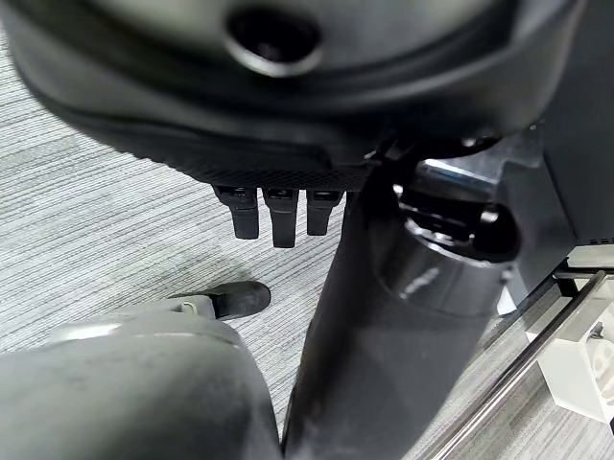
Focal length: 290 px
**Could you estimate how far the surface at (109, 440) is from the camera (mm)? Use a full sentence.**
The camera is separated from the surface at (109, 440) by 50 mm.

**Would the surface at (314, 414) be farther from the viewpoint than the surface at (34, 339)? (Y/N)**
N

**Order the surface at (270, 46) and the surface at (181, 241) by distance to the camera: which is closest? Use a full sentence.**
Of the surface at (270, 46) and the surface at (181, 241), nearest the camera position is the surface at (270, 46).

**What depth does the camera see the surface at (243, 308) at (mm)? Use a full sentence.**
The distance from the camera to the surface at (243, 308) is 550 mm.

